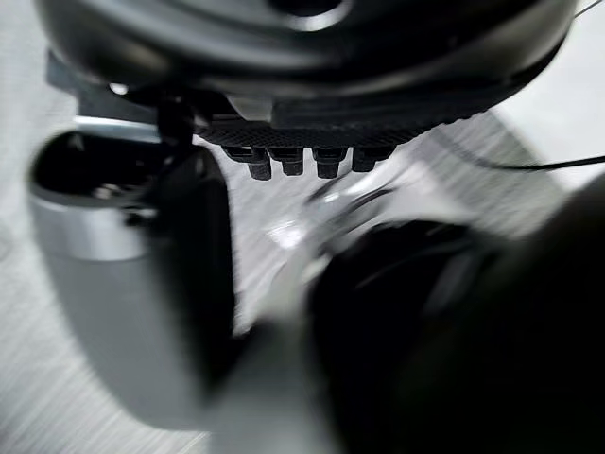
Along the depth axis, point column 51, row 394 lies beyond point column 8, row 130 by 155 millimetres.
The Euclidean distance from point column 8, row 130 to point column 25, row 88 measures 108 millimetres.
Between point column 260, row 128 and point column 29, row 134, the greater distance from the camera belongs to point column 29, row 134.
